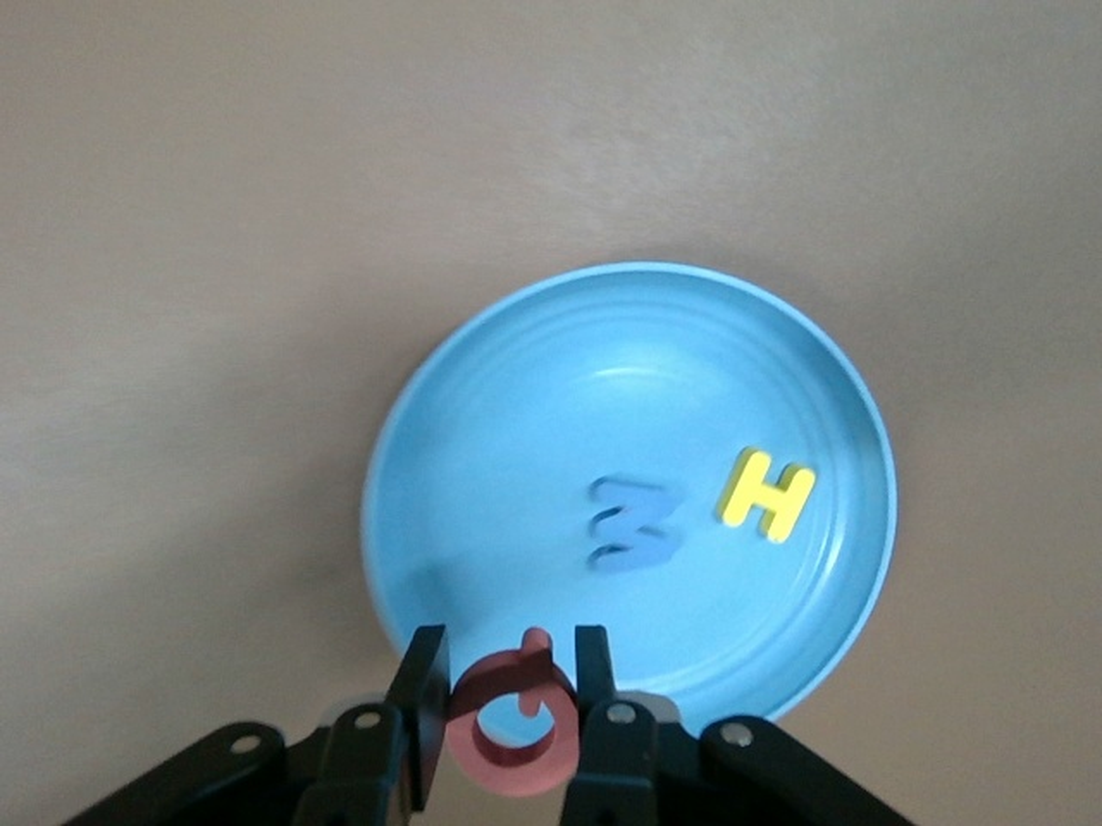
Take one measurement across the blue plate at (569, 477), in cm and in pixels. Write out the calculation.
Real span ≈ 19.4 cm
Edges: (385, 424), (891, 546)
Span in the image = √((891 - 385)² + (546 - 424)²) = 520 px
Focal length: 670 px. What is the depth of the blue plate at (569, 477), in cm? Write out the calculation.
Depth = focal length · real span / span in the image = 670 · 19.4 / 520 = 25.0 cm
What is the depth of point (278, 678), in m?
0.28
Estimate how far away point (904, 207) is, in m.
0.25
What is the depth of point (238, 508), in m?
0.26
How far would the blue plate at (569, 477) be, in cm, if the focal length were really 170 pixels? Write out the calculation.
Depth = focal length · real span / span in the image = 170 · 19.4 / 520 = 6.3 cm
